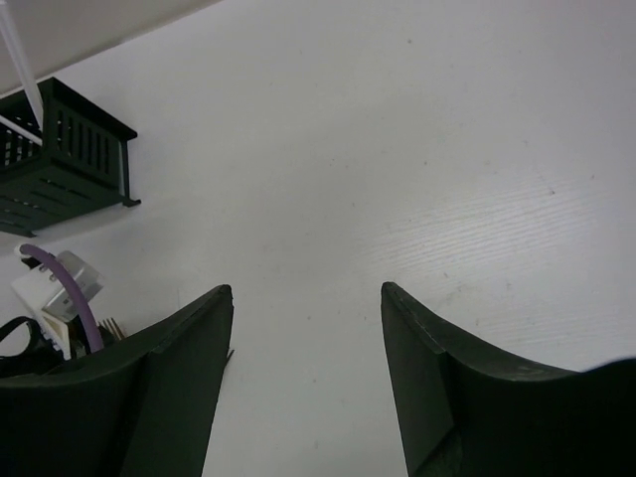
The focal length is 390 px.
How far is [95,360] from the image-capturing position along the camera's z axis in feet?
0.262

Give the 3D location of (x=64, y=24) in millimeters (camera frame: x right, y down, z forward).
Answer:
(-363, -307, 550)

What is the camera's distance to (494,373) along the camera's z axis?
0.212 ft

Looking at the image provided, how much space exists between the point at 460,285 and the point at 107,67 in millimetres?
585

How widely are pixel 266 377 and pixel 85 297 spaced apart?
19.5cm

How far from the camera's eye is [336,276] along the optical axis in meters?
0.414

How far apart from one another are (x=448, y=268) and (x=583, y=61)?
0.253 m

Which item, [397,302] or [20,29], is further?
[20,29]

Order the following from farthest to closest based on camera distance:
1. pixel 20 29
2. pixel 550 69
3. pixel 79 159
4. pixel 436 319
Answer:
1. pixel 20 29
2. pixel 79 159
3. pixel 550 69
4. pixel 436 319

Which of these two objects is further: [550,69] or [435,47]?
[435,47]

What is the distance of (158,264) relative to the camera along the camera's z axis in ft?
1.575

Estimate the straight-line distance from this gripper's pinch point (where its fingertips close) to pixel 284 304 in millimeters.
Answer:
280

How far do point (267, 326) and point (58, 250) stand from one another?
329 millimetres

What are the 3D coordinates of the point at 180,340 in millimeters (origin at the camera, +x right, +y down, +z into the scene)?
(-33, 24, 93)

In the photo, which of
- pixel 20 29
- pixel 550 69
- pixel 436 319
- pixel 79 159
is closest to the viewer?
pixel 436 319

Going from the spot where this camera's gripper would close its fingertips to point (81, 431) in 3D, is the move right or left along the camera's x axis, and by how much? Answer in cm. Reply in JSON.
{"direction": "left", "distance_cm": 2.9}

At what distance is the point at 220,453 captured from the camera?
407 mm

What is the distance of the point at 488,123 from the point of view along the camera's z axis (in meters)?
0.405

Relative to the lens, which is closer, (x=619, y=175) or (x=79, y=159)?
(x=619, y=175)

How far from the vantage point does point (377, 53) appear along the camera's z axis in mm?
461

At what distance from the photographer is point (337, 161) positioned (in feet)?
1.456

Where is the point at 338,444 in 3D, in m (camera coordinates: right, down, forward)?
(0.018, 0.196, 0.377)

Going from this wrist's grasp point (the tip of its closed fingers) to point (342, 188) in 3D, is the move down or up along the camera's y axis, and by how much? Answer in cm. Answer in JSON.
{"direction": "up", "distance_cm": 7.8}

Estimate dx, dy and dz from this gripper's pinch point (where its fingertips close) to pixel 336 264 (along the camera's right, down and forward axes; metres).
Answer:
(0.022, 0.006, 0.268)

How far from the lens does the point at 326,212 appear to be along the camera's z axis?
434mm

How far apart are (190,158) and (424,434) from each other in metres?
0.480

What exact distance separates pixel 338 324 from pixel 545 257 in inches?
8.15
